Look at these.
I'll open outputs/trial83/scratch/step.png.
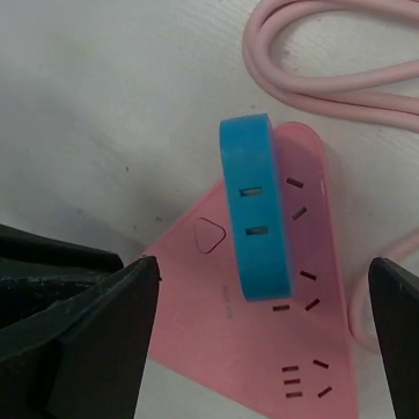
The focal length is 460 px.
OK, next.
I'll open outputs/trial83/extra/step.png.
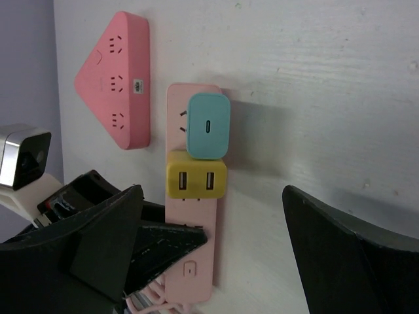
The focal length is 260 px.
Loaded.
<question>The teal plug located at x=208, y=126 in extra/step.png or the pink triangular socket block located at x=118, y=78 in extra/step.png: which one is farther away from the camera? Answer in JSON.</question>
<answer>{"answer": "pink triangular socket block"}</answer>
